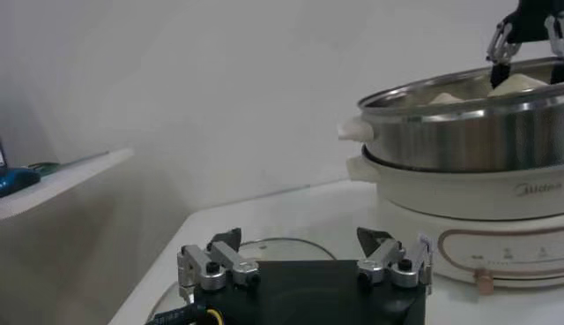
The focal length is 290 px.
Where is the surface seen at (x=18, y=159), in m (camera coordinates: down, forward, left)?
(-0.015, 0.755, 0.701)

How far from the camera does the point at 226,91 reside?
27.72 inches

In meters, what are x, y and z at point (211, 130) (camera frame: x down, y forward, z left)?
(-0.088, 0.730, 0.186)

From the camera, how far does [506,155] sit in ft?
0.875

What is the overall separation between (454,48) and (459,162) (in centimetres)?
51.1

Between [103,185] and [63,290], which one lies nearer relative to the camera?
[103,185]

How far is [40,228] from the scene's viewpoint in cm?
81.1

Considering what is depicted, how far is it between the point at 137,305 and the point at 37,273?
0.650 m

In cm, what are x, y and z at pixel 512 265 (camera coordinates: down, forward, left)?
(10.4, 29.8, -23.7)

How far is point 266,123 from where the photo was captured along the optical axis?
0.723 m

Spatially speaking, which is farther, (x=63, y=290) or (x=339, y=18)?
(x=63, y=290)

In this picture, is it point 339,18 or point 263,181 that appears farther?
point 263,181

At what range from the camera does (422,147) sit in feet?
1.015

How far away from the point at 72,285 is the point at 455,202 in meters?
1.040

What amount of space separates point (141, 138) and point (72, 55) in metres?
0.246

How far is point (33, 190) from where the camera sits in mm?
421

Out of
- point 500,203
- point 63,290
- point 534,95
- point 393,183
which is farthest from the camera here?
point 63,290

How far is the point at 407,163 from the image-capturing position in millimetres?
333

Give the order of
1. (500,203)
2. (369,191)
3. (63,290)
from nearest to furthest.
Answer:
(500,203) → (369,191) → (63,290)

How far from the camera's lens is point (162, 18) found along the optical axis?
663mm

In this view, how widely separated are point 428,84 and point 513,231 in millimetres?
295

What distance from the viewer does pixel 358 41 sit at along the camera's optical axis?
0.668m

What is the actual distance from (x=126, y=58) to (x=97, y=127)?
0.630 feet
